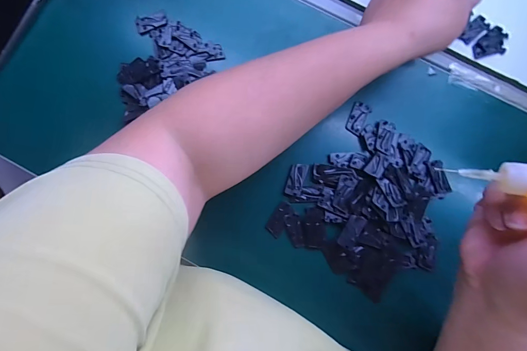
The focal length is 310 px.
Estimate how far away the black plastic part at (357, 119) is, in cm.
32.7
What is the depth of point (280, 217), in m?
0.311
